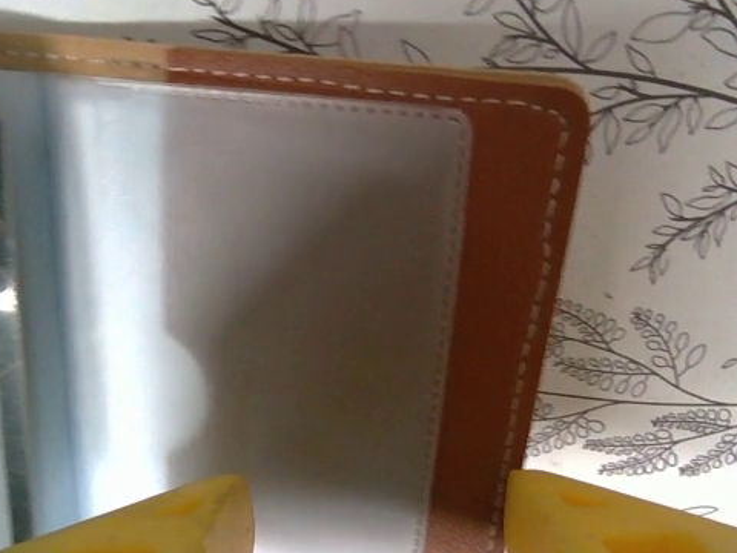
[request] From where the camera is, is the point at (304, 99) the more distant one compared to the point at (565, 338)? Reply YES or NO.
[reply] NO.
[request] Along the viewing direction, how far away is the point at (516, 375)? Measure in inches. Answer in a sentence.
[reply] From where the picture was taken, the point at (516, 375) is about 3.6 inches away.
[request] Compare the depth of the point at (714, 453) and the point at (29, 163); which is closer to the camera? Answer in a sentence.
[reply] Of the point at (714, 453) and the point at (29, 163), the one in front from the camera's view is the point at (29, 163).
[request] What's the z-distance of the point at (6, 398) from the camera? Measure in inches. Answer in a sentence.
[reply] Along the camera's viewing axis, the point at (6, 398) is 4.0 inches out.
